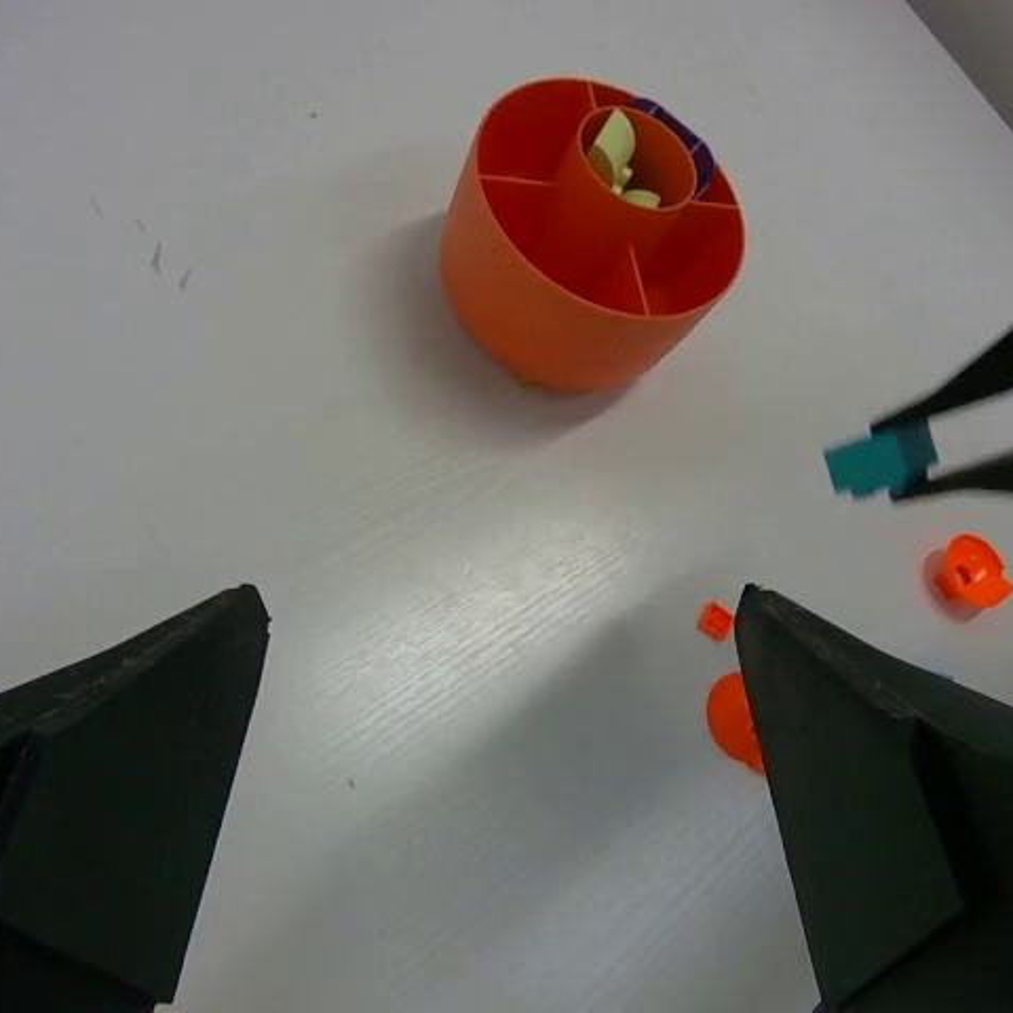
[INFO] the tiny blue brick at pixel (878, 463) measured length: 3.8cm
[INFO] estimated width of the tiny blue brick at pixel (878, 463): 2.2cm
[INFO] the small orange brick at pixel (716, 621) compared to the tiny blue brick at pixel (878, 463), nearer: The tiny blue brick
